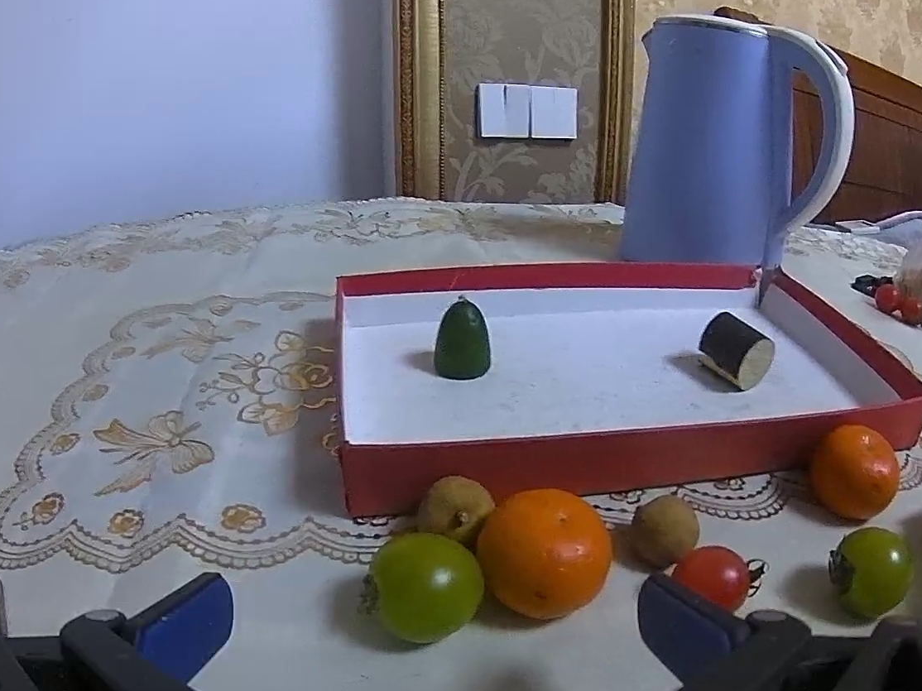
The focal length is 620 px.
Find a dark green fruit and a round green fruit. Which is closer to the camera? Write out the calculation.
Dark green fruit: pixel (464, 339), depth ≈ 31.8 cm
Round green fruit: pixel (423, 583), depth ≈ 17.8 cm
Compare the depths: 17.8 < 31.8
Closer: round green fruit
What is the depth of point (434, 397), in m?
0.311
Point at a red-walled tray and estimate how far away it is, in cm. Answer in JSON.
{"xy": [598, 395], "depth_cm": 31.3}
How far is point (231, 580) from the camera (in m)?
0.207
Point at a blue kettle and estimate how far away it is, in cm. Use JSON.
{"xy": [713, 156], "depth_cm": 41.6}
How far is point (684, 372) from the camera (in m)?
0.336
